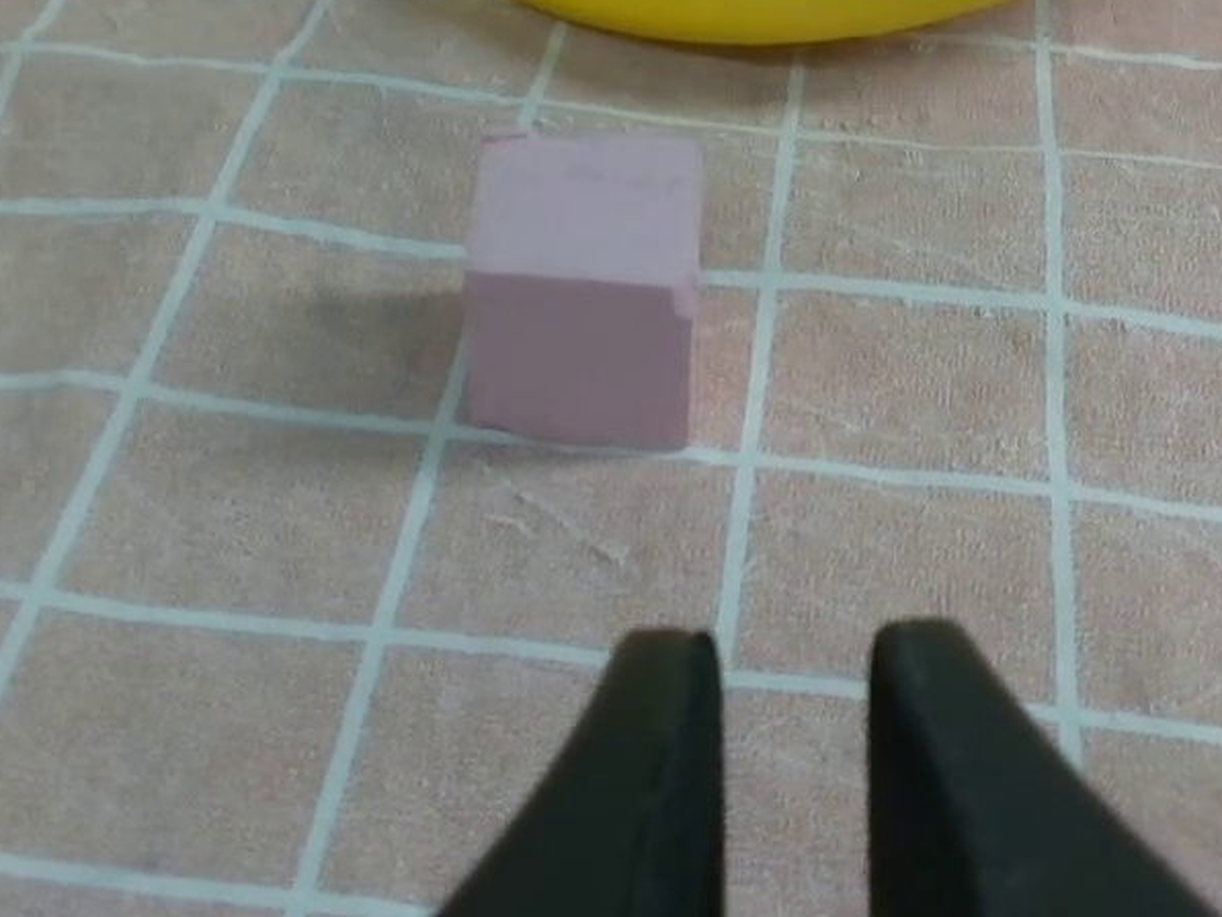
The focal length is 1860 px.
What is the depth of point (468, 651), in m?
0.259
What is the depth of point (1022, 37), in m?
0.375
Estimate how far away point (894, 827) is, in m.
0.103
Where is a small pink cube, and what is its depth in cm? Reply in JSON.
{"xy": [587, 202], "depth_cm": 27.8}
